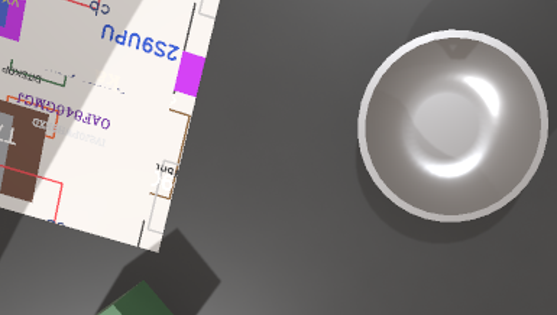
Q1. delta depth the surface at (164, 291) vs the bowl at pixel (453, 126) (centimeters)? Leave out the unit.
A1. 3.7

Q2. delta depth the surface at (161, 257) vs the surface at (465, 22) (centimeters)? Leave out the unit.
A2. 3.7

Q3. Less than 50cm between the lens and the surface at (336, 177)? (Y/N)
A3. Y

